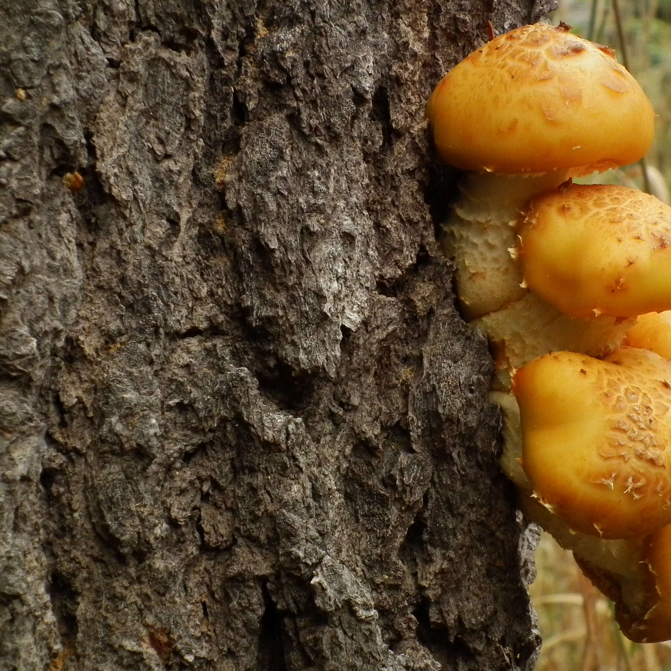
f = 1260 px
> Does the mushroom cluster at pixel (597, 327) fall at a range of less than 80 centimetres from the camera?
yes
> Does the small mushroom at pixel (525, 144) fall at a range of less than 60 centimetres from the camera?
yes
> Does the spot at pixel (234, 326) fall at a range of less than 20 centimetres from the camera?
no
